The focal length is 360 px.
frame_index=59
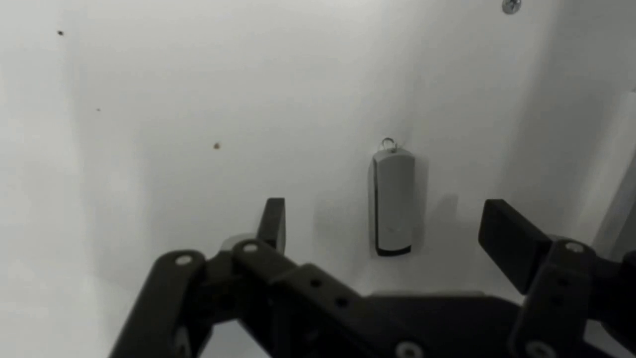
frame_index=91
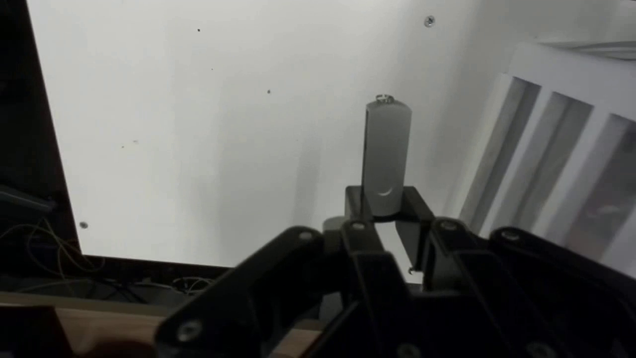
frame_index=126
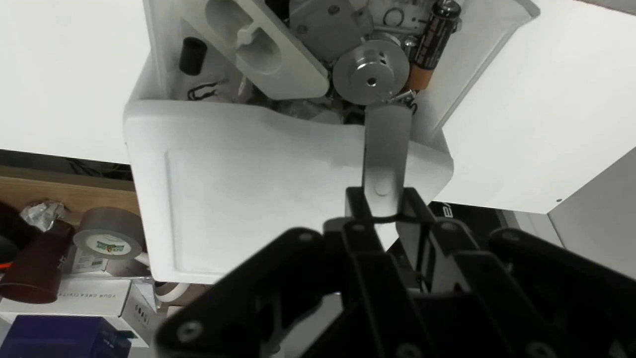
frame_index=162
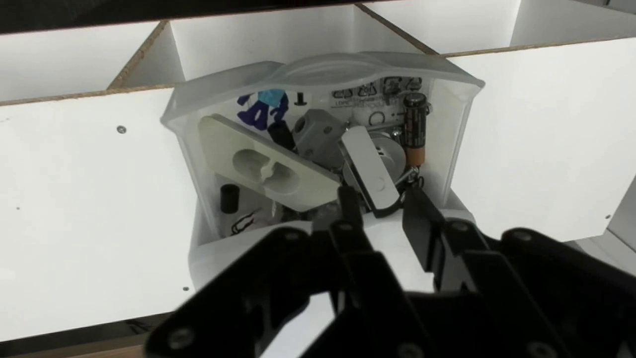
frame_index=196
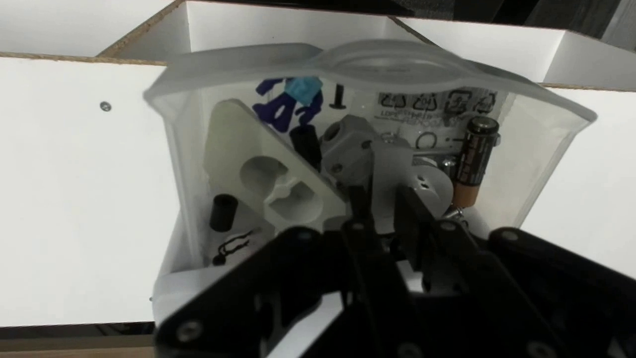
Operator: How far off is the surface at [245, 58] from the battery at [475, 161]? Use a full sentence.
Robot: The vector from the battery at [475, 161] to the surface at [245, 58] has a length of 117 mm.
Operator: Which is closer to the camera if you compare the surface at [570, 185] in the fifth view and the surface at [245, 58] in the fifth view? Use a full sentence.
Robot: Checking the surface at [570, 185] in the fifth view against the surface at [245, 58] in the fifth view, the one with less depth is the surface at [245, 58] in the fifth view.
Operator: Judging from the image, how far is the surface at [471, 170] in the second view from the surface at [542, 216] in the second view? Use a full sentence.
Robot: The estimated distance from the surface at [542, 216] in the second view to the surface at [471, 170] in the second view is 105 mm.
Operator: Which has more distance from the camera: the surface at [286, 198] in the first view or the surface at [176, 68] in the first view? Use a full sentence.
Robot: Comparing the surface at [286, 198] in the first view and the surface at [176, 68] in the first view, the more distant object is the surface at [286, 198] in the first view.
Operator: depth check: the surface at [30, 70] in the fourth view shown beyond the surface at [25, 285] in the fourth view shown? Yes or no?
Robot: yes
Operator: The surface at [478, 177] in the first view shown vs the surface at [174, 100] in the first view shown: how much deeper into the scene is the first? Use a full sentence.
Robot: Relative to the surface at [174, 100] in the first view shown, the surface at [478, 177] in the first view shown is further back by 25 mm.
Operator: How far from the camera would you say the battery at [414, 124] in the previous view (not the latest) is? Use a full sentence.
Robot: Measured from the camera, the battery at [414, 124] in the previous view (not the latest) is 225 mm away.
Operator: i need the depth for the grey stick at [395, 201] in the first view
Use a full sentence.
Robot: Along the camera's viewing axis, the grey stick at [395, 201] in the first view is 170 mm out.
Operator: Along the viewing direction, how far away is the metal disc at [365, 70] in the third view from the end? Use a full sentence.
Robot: The distance between the lens and the metal disc at [365, 70] in the third view from the end is 198 mm.
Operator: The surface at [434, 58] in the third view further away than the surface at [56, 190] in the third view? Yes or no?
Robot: no
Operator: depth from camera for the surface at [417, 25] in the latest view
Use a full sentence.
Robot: The distance from the camera to the surface at [417, 25] in the latest view is 548 mm.
